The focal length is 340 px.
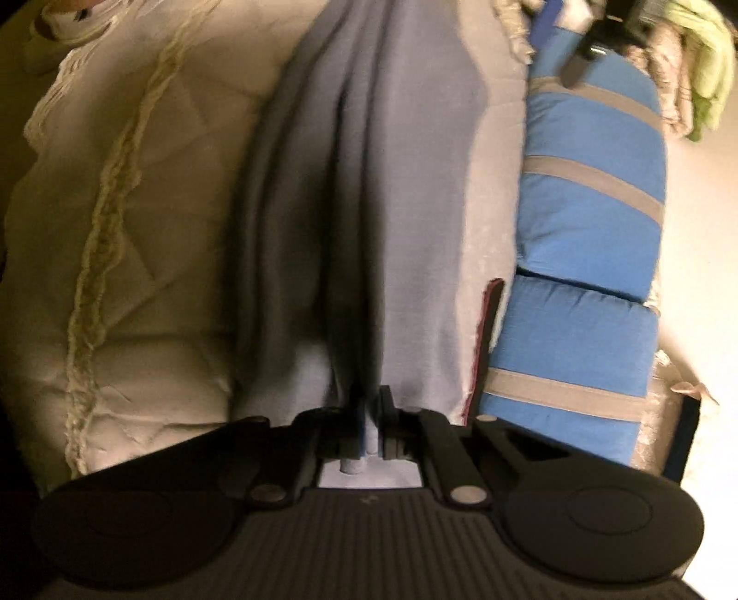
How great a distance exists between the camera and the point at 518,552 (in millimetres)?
39

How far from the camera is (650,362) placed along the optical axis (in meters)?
0.47

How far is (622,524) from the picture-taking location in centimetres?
3.8

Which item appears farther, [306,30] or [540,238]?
[540,238]

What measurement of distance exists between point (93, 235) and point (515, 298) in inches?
22.41

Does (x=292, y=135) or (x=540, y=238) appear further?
(x=540, y=238)

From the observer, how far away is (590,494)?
0.158 ft

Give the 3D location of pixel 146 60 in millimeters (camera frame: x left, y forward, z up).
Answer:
(85, 84, 97)

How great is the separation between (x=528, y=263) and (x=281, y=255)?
0.52 metres

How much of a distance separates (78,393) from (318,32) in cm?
19.2

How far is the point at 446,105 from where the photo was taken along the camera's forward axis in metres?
0.18

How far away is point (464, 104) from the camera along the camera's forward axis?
0.19 meters

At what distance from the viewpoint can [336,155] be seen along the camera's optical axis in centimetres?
13.8

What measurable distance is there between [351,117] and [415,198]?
0.06 meters

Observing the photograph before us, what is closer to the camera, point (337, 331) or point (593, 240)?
point (337, 331)

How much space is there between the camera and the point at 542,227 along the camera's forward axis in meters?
0.52

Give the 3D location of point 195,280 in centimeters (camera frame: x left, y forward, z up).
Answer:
(6.6, 12.1, 1.2)

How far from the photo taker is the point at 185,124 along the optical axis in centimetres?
10.4

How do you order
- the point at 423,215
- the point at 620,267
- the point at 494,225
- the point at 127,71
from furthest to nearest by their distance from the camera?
the point at 620,267
the point at 494,225
the point at 423,215
the point at 127,71

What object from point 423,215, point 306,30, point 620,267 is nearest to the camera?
point 306,30

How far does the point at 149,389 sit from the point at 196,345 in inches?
1.05

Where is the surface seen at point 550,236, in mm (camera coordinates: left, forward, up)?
(-313, 516, 130)

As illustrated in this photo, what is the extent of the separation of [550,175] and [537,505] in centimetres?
62.8
